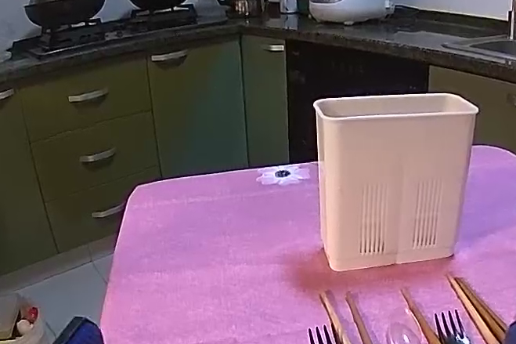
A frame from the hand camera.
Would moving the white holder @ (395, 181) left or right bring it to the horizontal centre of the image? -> left
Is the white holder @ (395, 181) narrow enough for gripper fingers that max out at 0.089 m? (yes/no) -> no
